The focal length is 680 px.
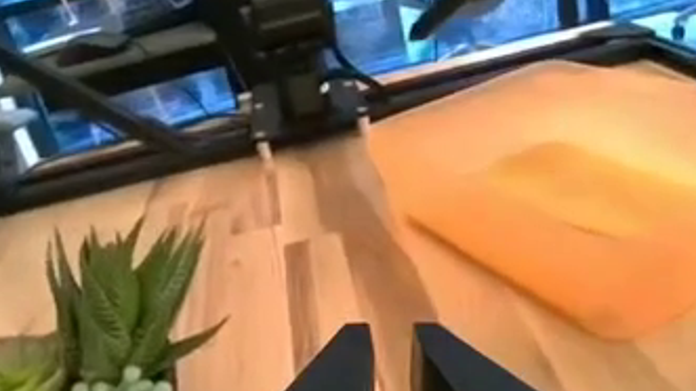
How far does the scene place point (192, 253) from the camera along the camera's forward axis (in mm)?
315

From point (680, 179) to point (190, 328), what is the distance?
0.350 m

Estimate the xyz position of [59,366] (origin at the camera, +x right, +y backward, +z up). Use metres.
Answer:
(-0.125, -0.288, -0.074)

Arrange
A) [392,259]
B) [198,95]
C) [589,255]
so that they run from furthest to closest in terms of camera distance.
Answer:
[198,95]
[392,259]
[589,255]

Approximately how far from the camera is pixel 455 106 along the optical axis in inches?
21.88

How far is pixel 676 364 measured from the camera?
0.325m

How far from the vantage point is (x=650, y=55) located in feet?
2.395

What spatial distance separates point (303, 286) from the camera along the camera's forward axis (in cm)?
45.8

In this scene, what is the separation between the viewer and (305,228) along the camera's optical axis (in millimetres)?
537

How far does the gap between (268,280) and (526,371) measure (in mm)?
202

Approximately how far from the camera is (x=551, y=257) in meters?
0.358

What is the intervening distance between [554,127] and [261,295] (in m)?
0.296

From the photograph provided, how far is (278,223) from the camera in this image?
1.823ft

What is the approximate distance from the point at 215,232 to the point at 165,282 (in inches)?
10.30

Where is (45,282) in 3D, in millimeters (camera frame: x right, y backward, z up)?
(-248, -547, -72)

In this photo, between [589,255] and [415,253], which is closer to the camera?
[589,255]

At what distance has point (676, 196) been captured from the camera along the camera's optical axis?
18.08 inches

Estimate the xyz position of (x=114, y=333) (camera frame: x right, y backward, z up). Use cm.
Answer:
(-10.1, -28.8, -6.0)

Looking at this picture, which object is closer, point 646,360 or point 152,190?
point 646,360

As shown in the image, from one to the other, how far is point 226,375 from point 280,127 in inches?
14.83

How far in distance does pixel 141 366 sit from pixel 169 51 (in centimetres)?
86.5

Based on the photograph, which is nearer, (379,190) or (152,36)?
(379,190)

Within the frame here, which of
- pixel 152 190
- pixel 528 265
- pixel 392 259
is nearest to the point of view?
pixel 528 265
